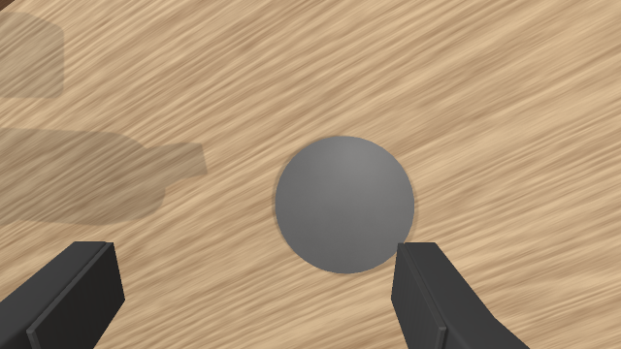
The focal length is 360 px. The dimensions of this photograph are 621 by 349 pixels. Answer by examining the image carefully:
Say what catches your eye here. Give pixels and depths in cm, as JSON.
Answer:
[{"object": "coaster", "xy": [344, 205], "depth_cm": 23.9}]

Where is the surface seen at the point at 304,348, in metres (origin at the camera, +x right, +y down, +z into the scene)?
(-0.005, 0.125, 0.256)

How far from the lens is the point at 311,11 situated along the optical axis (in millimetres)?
236

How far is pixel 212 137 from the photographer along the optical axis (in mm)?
254

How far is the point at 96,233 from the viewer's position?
0.901 ft

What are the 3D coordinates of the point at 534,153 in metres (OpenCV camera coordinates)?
(0.139, -0.013, 0.222)

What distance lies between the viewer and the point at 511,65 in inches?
8.67

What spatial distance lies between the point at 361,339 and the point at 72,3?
0.321 metres

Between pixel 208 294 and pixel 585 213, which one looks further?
pixel 208 294

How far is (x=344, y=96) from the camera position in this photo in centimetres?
23.7

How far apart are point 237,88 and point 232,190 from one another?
0.072 m

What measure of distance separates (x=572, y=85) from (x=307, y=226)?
0.187m

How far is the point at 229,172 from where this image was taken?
25.4cm

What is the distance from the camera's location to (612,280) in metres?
0.221

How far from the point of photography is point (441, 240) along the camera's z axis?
235 millimetres

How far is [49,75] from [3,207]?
0.114m

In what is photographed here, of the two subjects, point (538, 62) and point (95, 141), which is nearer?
point (538, 62)
